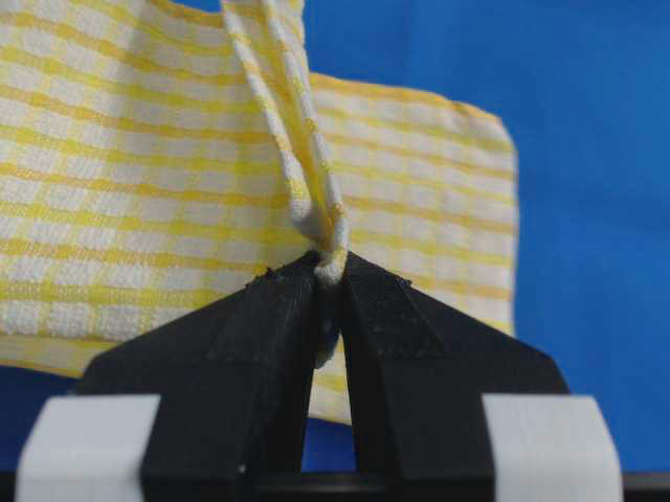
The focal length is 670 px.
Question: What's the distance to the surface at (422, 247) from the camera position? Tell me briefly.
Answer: Somewhere near 24 cm.

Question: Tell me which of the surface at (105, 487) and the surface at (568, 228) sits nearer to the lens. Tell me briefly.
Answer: Looks like the surface at (105, 487).

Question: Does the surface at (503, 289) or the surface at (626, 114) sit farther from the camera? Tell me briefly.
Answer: It would be the surface at (626, 114).

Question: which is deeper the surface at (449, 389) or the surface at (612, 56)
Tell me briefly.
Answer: My answer is the surface at (612, 56).

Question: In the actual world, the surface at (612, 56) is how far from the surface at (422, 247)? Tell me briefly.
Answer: Looks like 15 cm.

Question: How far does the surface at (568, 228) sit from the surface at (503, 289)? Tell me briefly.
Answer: Estimated: 4 cm.

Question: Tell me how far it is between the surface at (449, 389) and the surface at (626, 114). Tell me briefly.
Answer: Around 26 cm.

